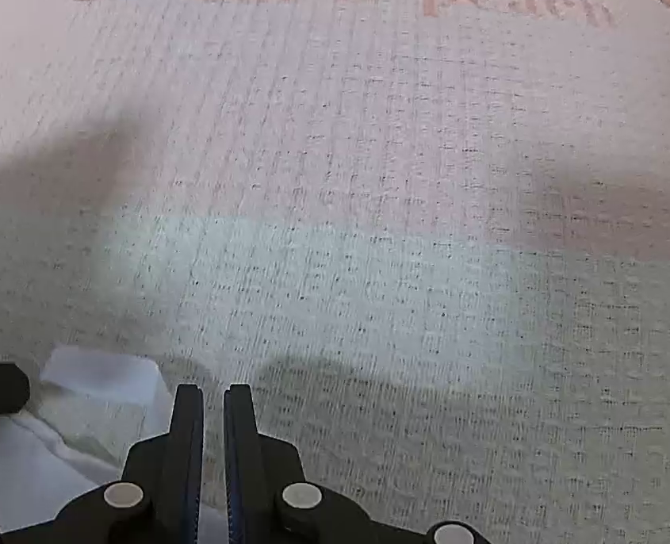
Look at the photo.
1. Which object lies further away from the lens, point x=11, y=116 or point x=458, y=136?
point x=11, y=116
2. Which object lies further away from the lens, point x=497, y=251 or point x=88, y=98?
point x=88, y=98
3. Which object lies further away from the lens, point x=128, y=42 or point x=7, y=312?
point x=128, y=42
